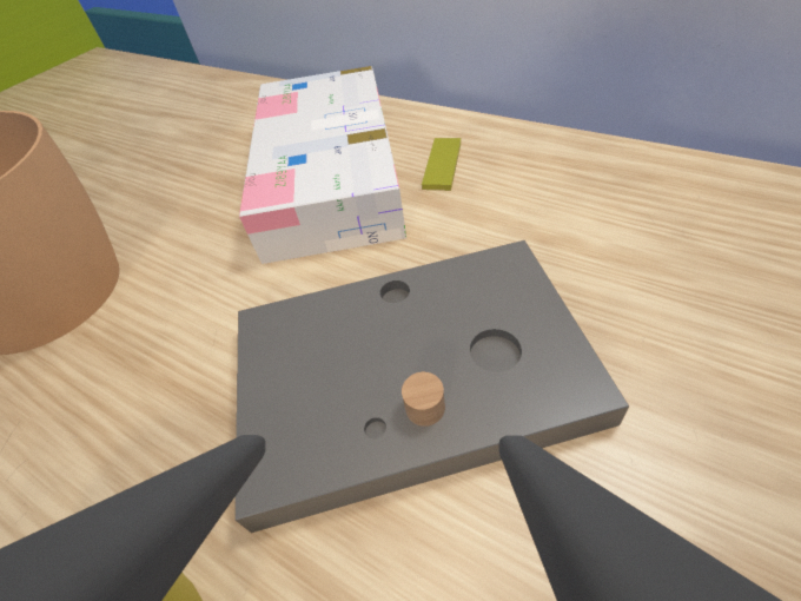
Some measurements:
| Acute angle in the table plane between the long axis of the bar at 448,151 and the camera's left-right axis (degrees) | 78° |
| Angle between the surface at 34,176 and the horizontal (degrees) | 89° |
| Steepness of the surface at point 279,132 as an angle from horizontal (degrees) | 0° |
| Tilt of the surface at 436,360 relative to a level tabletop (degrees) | 0° |
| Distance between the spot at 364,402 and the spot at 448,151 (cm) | 28 centimetres |
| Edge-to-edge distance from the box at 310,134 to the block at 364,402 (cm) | 6 centimetres |
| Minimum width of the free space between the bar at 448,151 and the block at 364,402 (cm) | 10 centimetres |
